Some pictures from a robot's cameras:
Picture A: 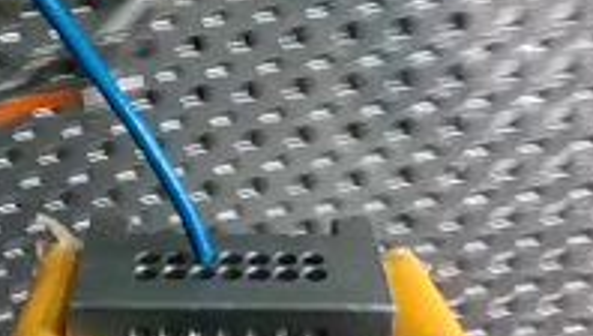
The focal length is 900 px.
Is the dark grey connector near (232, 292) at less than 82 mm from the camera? No.
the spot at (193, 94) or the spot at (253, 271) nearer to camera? spot at (253, 271)
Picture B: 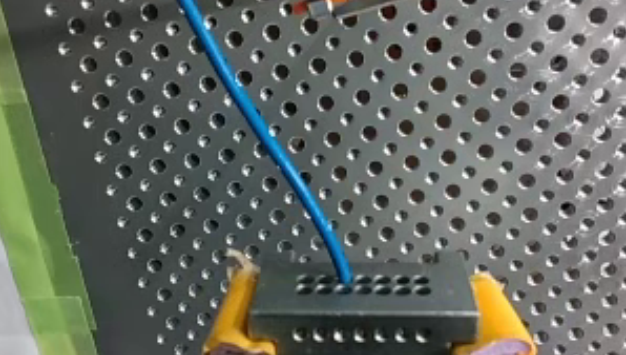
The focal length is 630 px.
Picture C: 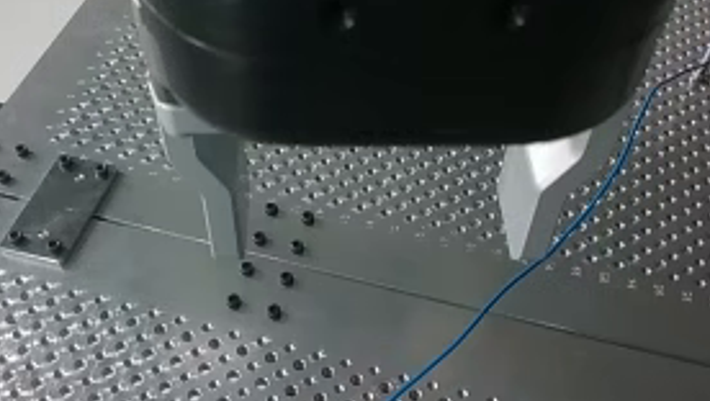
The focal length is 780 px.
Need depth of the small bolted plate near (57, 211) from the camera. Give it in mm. 586
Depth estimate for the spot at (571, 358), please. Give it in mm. 542
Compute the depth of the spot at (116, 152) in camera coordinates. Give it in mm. 638
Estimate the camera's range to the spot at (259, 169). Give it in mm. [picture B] 350
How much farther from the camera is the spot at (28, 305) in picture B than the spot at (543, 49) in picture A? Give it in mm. 55
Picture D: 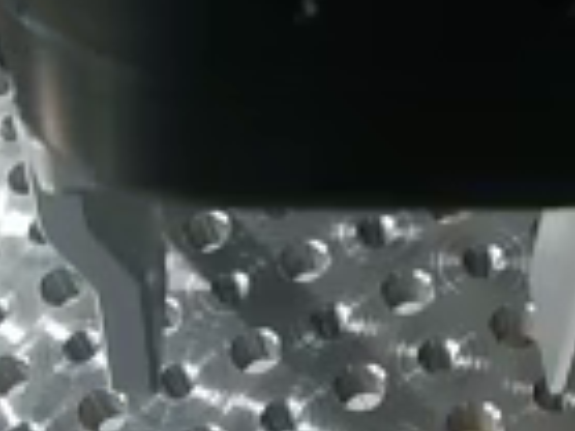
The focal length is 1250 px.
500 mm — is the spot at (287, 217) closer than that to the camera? Yes.
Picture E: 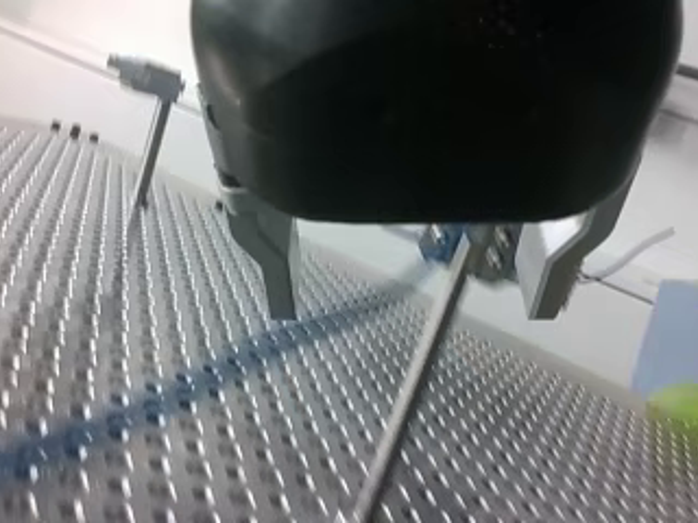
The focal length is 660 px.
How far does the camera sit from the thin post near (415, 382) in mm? 221
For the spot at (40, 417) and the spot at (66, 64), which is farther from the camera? spot at (66, 64)
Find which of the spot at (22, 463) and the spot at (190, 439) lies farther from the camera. spot at (190, 439)
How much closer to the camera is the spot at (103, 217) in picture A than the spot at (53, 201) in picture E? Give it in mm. 143
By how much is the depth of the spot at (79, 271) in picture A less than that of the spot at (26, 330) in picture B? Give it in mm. 296
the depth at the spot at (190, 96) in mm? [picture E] 1381
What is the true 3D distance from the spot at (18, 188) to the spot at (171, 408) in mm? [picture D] 58
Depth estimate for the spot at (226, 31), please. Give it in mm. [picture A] 336
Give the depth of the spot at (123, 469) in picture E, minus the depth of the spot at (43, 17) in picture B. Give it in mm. -104
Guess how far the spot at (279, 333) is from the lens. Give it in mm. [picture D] 208
